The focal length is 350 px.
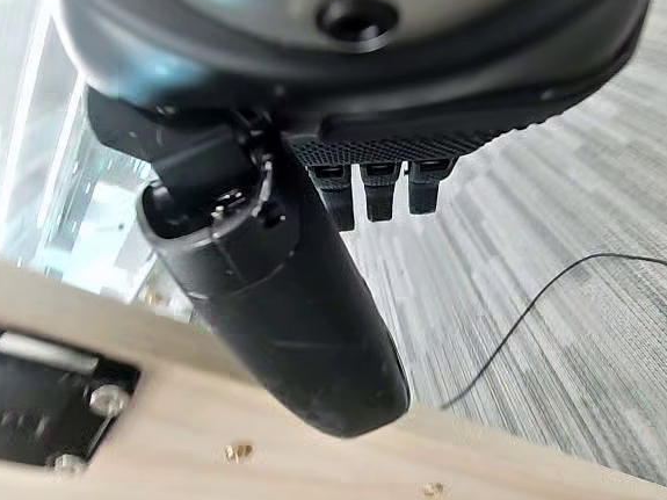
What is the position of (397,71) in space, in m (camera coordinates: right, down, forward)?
(0.008, -0.023, 0.046)

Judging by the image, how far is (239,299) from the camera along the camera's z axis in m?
0.062

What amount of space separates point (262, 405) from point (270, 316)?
0.057m

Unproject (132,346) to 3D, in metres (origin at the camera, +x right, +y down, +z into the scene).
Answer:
(-0.057, 0.027, 0.100)

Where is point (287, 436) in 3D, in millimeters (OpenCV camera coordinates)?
(-15, 62, 115)

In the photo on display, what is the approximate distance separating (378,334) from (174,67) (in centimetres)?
6.5

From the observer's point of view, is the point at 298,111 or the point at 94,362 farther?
the point at 94,362

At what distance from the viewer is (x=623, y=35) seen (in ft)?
0.155

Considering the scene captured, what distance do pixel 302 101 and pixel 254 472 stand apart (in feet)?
0.421

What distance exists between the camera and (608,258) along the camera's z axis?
2.331ft

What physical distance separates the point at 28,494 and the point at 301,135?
0.158 metres

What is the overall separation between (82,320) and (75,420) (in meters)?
0.028

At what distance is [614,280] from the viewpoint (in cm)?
67.9

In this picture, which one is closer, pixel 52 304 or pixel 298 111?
pixel 298 111

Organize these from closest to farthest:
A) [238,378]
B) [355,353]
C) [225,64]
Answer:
1. [225,64]
2. [355,353]
3. [238,378]

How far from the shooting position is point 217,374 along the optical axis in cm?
10.3

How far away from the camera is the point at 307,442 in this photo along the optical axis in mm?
117

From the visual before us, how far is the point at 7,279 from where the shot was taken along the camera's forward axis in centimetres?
10.1

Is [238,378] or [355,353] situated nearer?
[355,353]

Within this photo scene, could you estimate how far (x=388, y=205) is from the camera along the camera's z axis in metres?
0.149

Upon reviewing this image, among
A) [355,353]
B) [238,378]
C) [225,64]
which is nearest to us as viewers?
[225,64]

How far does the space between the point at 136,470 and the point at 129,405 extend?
1.32 inches

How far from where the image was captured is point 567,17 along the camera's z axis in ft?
0.141
